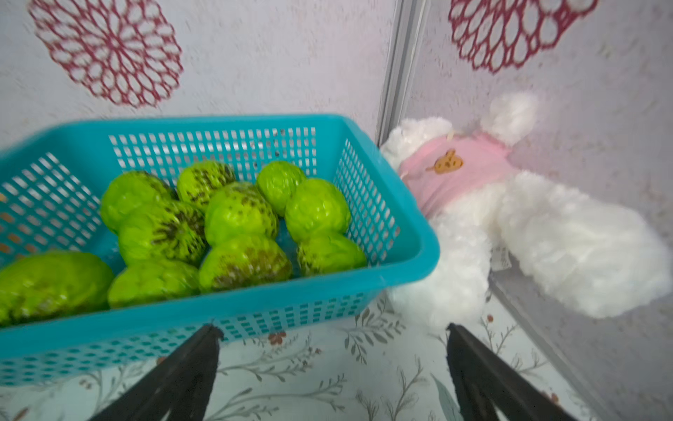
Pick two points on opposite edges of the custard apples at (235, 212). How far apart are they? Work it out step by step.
Real size ≈ 6.5 cm
Edges: (205, 216), (272, 208)
Apparent size = √((272 − 205)² + (216 − 208)²) = 67 px
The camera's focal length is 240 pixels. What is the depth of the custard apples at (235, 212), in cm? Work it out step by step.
Depth = focal length × real size ÷ apparent size = 240 × 6.5 ÷ 67 = 23.3 cm
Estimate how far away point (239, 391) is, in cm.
18.3
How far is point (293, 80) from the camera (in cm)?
45.4
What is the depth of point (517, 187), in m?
0.211
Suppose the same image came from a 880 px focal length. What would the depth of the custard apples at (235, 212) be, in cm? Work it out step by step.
Depth = focal length × real size ÷ apparent size = 880 × 6.5 ÷ 67 = 85.4 cm
